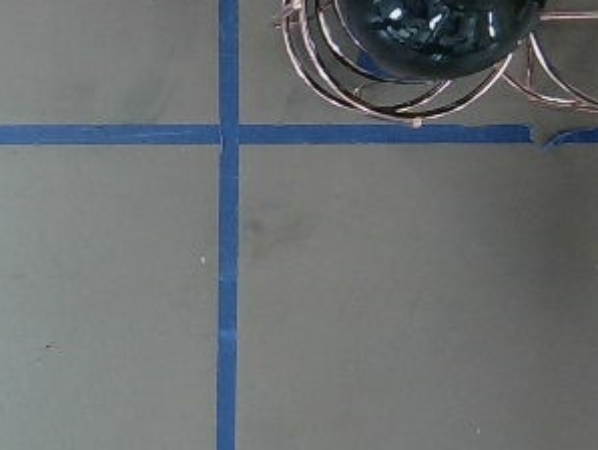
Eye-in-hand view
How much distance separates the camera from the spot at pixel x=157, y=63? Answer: 17.9 inches
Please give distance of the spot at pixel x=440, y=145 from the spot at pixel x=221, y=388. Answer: 6.6 inches
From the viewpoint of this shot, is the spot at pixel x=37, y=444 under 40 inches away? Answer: Yes
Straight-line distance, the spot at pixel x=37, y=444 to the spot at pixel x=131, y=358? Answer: 2.7 inches
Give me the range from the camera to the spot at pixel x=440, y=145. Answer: 18.8 inches
